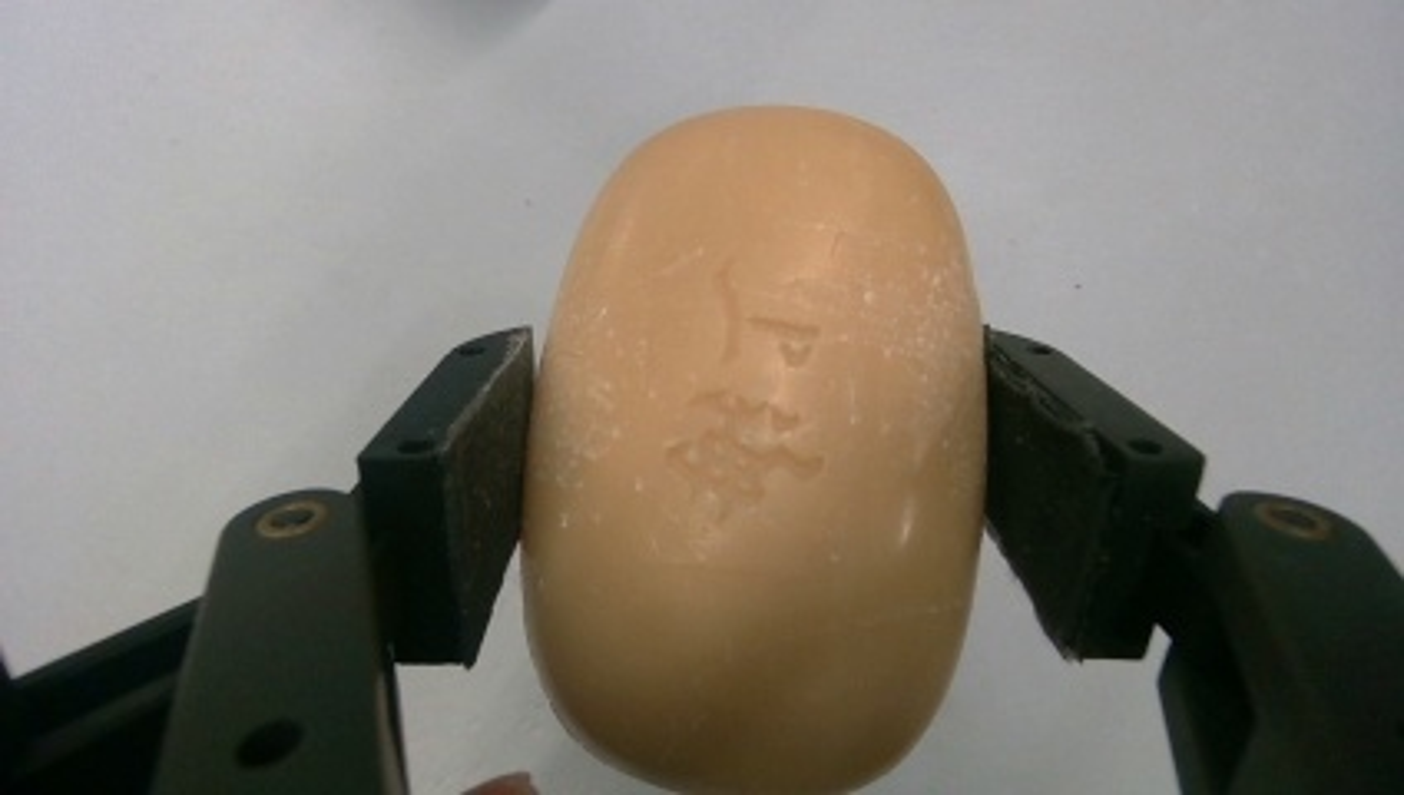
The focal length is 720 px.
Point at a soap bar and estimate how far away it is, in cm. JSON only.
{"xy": [756, 448], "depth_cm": 7.9}
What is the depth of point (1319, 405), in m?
0.18
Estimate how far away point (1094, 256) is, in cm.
18.7
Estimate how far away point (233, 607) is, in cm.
6.1
